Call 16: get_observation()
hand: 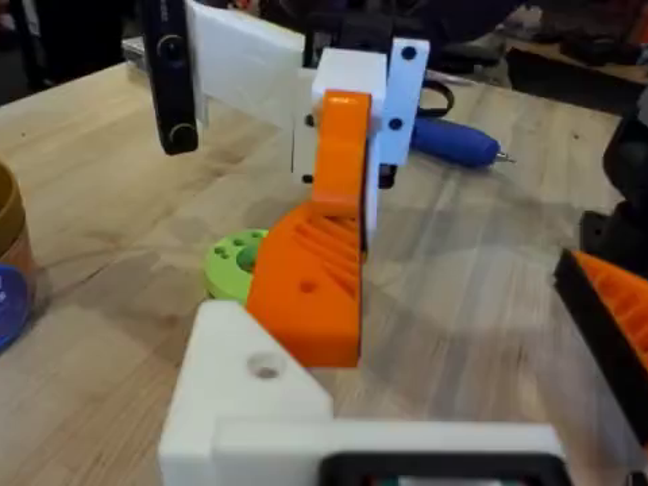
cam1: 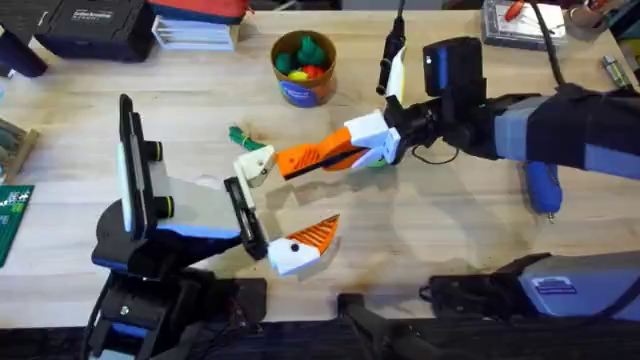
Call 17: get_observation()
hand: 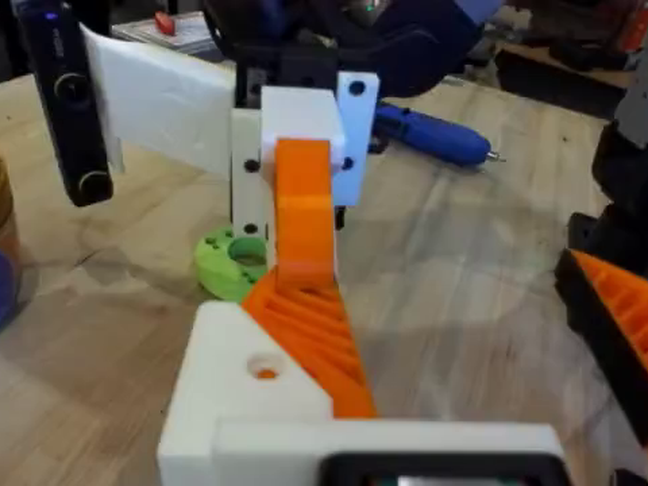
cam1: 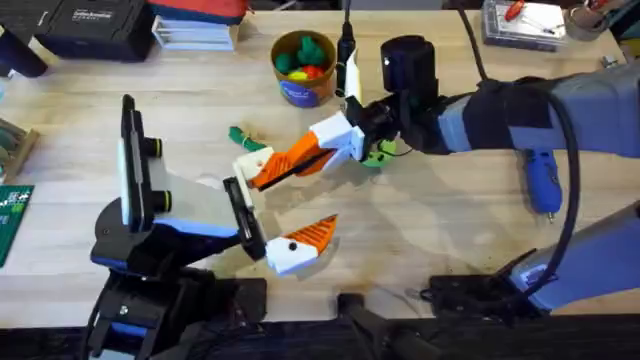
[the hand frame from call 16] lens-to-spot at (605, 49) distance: 72.5 inches
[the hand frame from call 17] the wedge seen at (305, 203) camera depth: 6.1 inches
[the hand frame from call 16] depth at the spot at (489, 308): 16.6 inches
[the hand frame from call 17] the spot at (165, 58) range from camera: 10.1 inches
